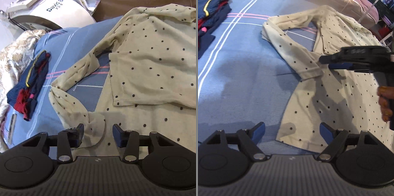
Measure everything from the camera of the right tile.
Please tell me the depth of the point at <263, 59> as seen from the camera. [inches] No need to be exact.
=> 8 inches
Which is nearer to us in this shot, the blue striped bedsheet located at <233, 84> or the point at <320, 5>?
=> The blue striped bedsheet located at <233, 84>
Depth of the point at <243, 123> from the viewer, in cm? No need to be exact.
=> 16 centimeters
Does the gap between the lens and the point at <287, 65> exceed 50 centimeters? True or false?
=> False
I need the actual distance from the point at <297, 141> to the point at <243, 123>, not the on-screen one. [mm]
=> 92 millimeters
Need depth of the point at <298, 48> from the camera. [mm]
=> 198 millimeters
